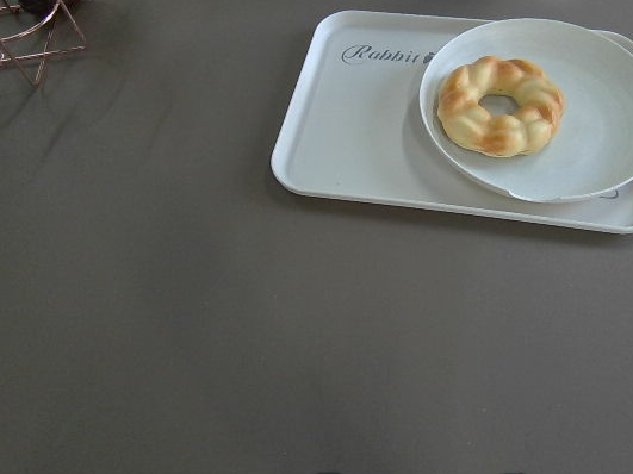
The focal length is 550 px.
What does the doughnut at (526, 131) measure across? ~9.8 centimeters
